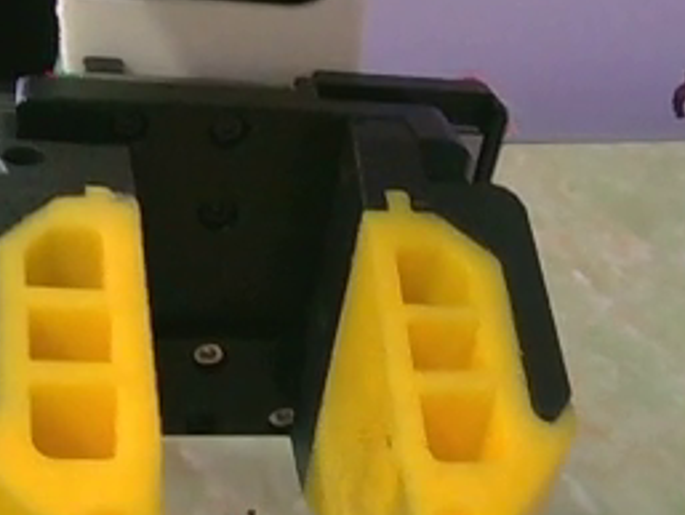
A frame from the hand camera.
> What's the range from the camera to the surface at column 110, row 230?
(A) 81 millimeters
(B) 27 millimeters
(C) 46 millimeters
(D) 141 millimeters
(D)
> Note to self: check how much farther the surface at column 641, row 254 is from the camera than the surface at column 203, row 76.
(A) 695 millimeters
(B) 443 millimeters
(B)
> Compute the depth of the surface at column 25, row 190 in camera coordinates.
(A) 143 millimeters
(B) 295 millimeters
(A)
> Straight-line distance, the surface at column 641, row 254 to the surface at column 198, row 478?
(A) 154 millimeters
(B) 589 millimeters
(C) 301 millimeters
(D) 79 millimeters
(C)
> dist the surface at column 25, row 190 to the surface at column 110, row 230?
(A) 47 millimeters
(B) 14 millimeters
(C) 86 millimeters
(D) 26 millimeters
(B)
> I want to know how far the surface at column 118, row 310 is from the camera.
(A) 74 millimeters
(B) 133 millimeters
(B)
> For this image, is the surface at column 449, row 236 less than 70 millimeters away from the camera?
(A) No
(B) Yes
(A)
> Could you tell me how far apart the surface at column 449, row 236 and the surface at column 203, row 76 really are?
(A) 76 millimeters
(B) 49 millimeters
(B)
